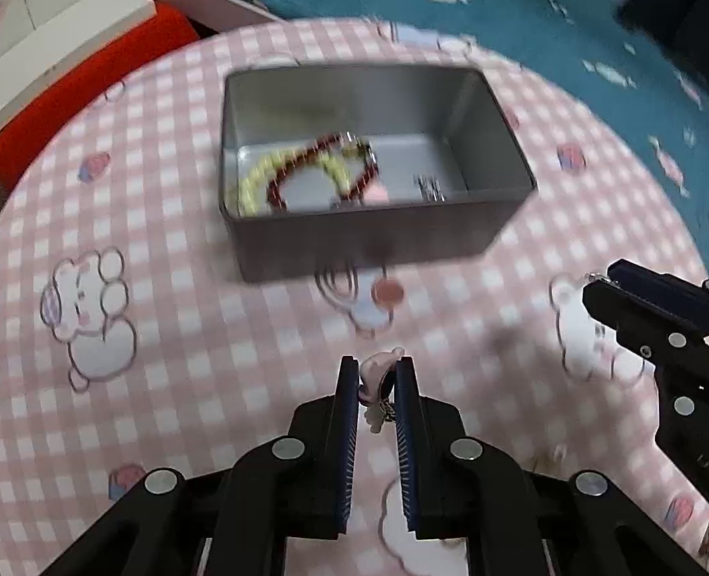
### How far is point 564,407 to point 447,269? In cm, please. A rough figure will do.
11

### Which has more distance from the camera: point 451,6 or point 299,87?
point 451,6

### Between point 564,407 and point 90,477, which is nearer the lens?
point 90,477

